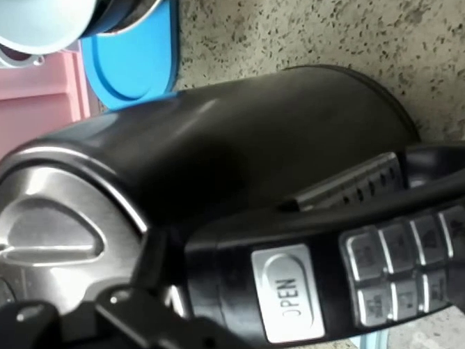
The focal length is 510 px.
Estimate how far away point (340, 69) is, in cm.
34.2
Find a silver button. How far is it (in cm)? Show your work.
Position in the image: (374, 296)
Opposite edges: (372, 287), (377, 325)
Apparent size = sqrt((377 - 372)**2 + (325 - 287)**2) = 38 px
Actual size ~ 1.2 cm
Distance from the camera = focal length * actual size / apparent size = 510 * 1.2 / 38 = 16.1 cm
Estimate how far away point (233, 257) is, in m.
0.158
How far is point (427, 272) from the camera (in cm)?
16.0
